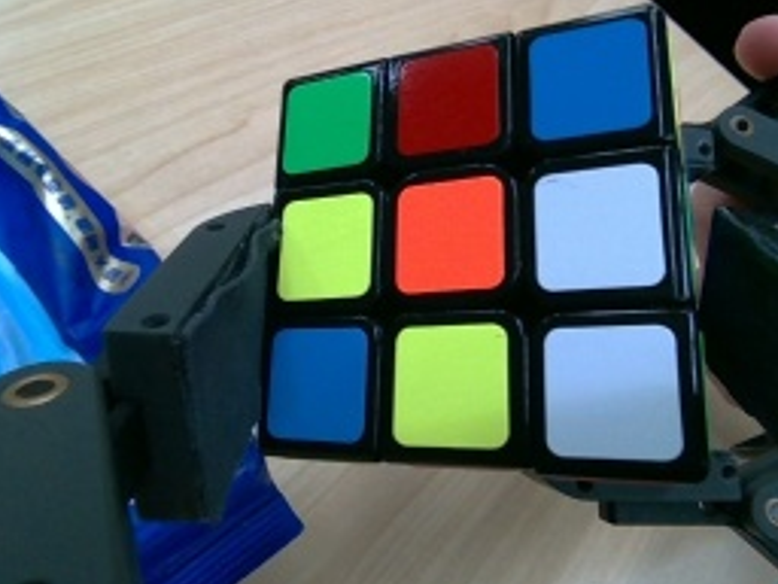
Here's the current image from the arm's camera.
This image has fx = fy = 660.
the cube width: 62 millimeters
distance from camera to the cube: 93 millimeters
